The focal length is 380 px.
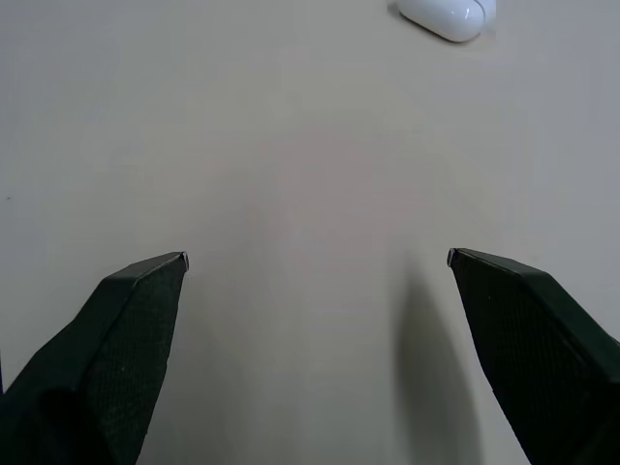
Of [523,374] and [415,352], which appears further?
[415,352]

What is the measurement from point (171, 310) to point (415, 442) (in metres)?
0.066

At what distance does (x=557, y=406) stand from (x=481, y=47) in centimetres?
19.5

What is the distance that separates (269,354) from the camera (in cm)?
9.9

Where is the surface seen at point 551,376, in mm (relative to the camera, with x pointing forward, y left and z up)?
(62, -41, -24)

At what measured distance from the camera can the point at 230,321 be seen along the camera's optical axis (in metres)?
0.101

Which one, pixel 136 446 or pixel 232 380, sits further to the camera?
pixel 232 380

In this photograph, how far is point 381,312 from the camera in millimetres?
110

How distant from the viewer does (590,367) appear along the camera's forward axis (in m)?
0.056

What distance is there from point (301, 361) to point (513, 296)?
0.053m

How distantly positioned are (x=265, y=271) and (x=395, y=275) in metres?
0.039

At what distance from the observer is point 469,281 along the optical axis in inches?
3.60

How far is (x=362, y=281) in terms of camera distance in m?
0.114

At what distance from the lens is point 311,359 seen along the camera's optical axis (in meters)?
0.100

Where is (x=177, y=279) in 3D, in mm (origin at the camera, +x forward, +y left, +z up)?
(91, 31, -11)

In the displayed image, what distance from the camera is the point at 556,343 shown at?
0.202 feet

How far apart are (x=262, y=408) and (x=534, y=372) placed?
58 millimetres

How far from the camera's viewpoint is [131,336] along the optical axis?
0.220 ft

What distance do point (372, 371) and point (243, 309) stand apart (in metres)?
0.038

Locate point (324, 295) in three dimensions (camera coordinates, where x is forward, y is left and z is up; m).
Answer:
(0.110, -0.005, -0.018)
